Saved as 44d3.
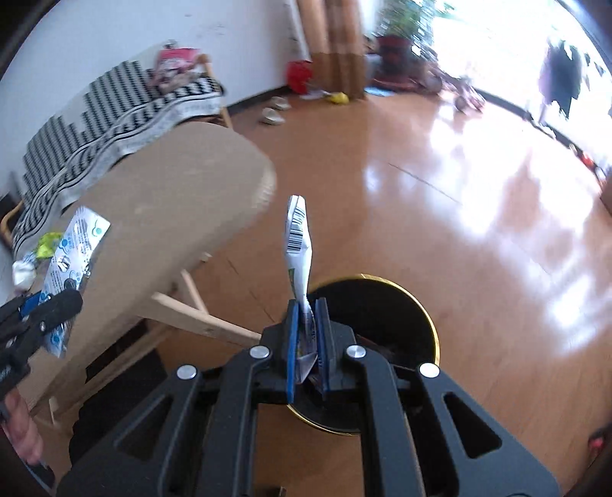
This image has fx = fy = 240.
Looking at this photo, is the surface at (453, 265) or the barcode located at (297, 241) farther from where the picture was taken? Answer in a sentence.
It would be the surface at (453, 265).
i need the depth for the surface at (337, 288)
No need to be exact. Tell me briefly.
Estimated at 372 millimeters.
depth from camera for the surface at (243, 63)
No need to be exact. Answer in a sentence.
Its depth is about 1509 millimeters.
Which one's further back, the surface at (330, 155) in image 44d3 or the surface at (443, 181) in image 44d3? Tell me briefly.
Farther: the surface at (330, 155) in image 44d3
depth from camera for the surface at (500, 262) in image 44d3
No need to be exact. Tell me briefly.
Roughly 588 millimeters from the viewpoint.
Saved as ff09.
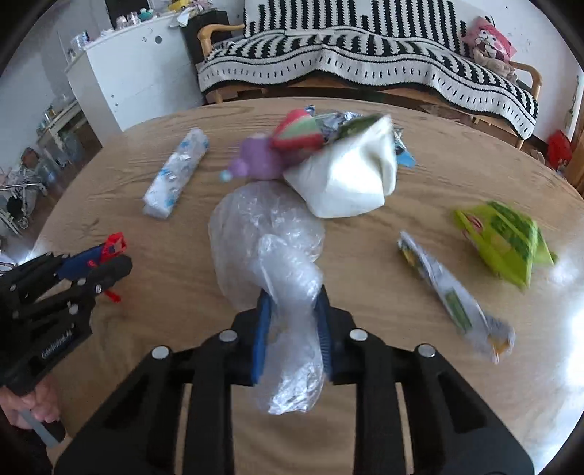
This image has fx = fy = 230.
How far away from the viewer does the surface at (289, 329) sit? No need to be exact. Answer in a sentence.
It's about 94 millimeters away.
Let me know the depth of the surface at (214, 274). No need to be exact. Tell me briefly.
About 146 millimeters.
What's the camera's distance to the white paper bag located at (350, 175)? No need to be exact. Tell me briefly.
Around 115 millimeters.
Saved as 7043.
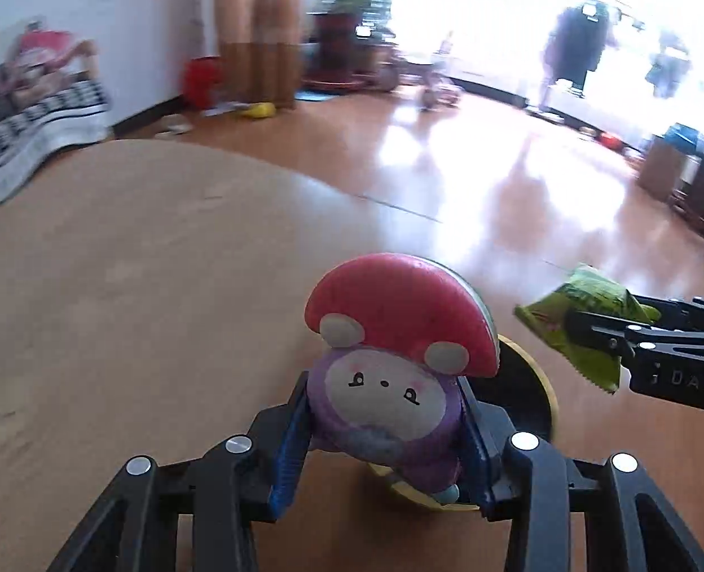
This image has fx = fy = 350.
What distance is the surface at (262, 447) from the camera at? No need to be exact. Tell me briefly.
About 76 millimeters from the camera.
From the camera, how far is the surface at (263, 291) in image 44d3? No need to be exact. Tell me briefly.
About 660 millimeters.
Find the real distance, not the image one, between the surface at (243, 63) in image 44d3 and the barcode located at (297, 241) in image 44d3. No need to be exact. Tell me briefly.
Somewhere around 2227 millimeters.
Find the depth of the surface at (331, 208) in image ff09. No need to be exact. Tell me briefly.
Approximately 126 millimeters.
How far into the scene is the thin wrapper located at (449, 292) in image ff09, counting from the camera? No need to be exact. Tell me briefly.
109 millimeters, roughly.
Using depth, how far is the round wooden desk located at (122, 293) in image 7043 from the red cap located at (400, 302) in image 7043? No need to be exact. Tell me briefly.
Somewhere around 202 millimeters.
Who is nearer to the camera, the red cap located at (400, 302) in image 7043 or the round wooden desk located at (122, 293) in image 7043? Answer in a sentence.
That's the red cap.
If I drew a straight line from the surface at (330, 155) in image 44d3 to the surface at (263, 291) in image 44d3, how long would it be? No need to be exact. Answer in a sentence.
That's roughly 743 millimeters.
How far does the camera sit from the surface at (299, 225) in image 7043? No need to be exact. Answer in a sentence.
The camera is 259 millimeters from the surface at (299, 225) in image 7043.
